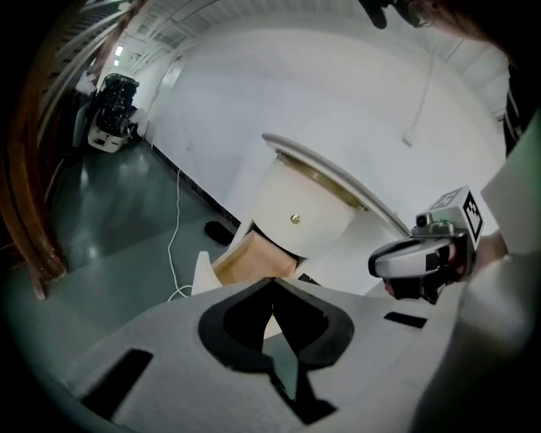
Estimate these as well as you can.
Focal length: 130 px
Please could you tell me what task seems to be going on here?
It looks as though someone is using hand-held grippers to work with the drawer of a small white table, though the exact goal isn't clear.
is the drawer located at (x=249, y=257) closer than 100 cm to the camera
Return a boolean.
True
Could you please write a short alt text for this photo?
A fisheye view from a gripper shows a small white table with a drawer and brass-coloured knob against a white wall.
Can you measure the spot at pixel (x=259, y=249) to the drawer located at (x=249, y=257)? Roughly is fine.
5 cm
When you look at this picture and think about how far things are from the camera, which would you say is nearer, the spot at pixel (x=259, y=249) or the spot at pixel (x=226, y=133)?
The spot at pixel (x=259, y=249)
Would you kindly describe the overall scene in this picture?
A wide, tilted fisheye view shows a room with a dark grey-green floor, a white wall and a pale ceiling. A small white piece of furniture with a round knob stands near the middle, and a white cable runs along the floor. Gripper jaws fill the bottom, and another hand-held device with a black-and-white marker is visible on the right.
